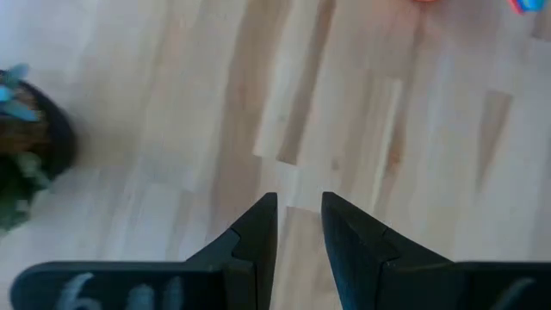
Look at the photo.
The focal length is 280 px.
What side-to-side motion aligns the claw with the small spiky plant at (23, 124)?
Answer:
Close to 17.4 cm to the left.
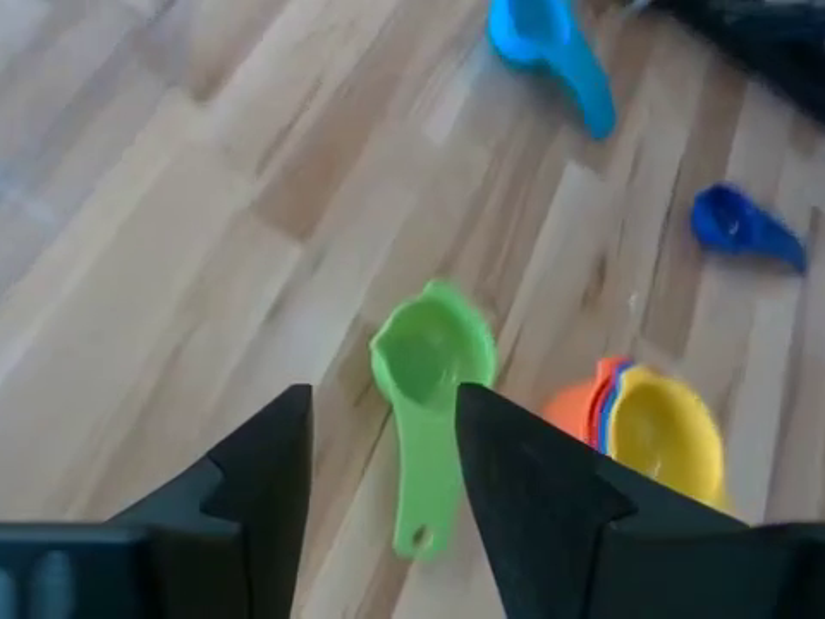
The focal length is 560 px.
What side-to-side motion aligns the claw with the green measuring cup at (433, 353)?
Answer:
Close to 4.4 cm to the right.
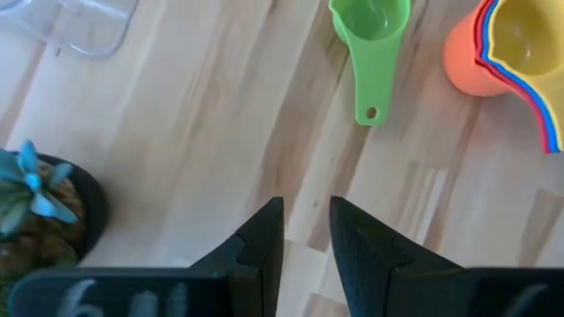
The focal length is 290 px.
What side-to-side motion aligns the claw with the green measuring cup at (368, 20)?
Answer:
Close to 7.1 cm to the right.
